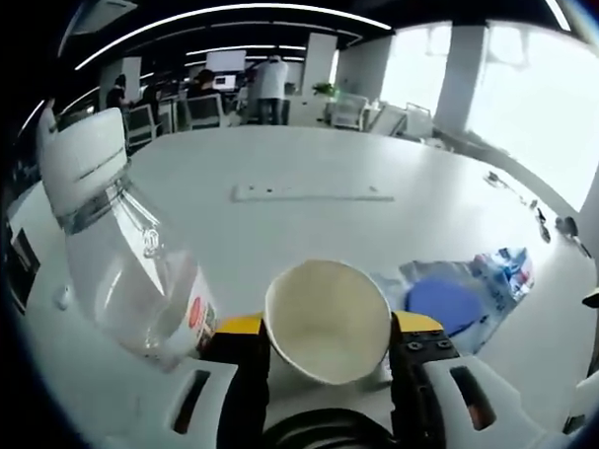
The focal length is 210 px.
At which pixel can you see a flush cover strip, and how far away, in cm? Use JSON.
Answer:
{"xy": [313, 192], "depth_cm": 36.4}

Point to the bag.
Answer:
[501, 291]

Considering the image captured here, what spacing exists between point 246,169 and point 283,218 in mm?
196

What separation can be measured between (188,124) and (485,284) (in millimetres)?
2785

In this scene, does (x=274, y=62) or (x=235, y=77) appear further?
(x=235, y=77)

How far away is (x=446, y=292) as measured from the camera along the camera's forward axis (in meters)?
0.18

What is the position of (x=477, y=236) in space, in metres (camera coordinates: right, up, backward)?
(0.340, -0.023, -0.296)

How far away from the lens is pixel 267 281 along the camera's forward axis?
0.21 metres

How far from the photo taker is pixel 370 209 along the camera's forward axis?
33.5 centimetres

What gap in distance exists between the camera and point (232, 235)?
0.862ft

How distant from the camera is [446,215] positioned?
0.35 metres

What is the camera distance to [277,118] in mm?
2486

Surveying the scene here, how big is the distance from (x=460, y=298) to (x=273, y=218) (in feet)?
0.88

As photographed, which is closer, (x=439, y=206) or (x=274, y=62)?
(x=439, y=206)

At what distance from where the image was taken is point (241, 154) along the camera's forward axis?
506mm

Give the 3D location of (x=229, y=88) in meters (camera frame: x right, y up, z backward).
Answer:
(-1.146, 2.091, -2.623)

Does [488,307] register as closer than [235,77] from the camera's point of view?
Yes

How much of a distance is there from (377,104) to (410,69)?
1022 mm

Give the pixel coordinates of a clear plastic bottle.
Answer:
(130, 274)

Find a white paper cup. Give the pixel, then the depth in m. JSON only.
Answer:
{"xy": [326, 314], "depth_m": 0.109}

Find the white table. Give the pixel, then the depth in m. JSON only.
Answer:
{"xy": [402, 166], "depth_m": 0.545}

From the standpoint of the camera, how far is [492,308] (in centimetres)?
15.8
